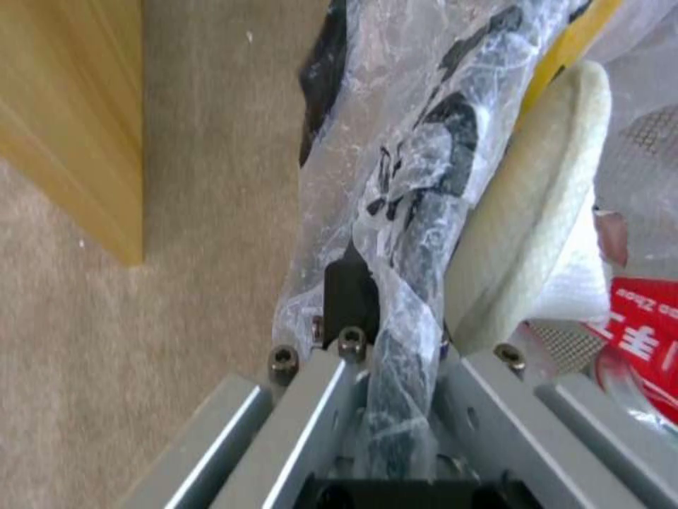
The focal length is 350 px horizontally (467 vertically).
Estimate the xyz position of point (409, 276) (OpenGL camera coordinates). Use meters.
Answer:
(0.020, -0.004, -0.098)

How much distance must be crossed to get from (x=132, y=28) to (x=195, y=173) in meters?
0.200

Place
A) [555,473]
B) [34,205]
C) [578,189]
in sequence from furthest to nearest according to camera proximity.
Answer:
1. [34,205]
2. [578,189]
3. [555,473]

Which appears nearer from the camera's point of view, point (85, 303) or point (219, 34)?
point (85, 303)

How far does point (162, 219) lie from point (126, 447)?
0.235 m

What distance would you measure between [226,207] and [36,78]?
25.1 centimetres

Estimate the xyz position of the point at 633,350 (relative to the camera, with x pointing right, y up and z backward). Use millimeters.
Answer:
(158, -38, -182)

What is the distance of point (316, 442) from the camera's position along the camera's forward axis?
0.253 ft

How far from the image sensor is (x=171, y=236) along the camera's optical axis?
0.502 meters

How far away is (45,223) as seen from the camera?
1.615ft

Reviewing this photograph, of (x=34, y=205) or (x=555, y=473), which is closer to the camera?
(x=555, y=473)

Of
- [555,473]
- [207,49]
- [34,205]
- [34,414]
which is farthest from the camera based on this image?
[207,49]

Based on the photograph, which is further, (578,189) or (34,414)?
(34,414)

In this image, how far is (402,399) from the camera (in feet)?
0.300

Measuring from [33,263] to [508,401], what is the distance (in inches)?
24.09

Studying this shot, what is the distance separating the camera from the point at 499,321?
0.394ft

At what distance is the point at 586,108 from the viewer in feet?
0.367

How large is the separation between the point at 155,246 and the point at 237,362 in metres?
0.179

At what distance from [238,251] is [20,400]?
0.988 feet

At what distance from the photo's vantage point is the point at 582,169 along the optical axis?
110 mm

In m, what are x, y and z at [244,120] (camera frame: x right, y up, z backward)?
(-0.152, 0.165, -0.554)

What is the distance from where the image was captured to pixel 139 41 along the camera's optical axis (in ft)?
1.841

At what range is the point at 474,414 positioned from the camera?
0.287ft
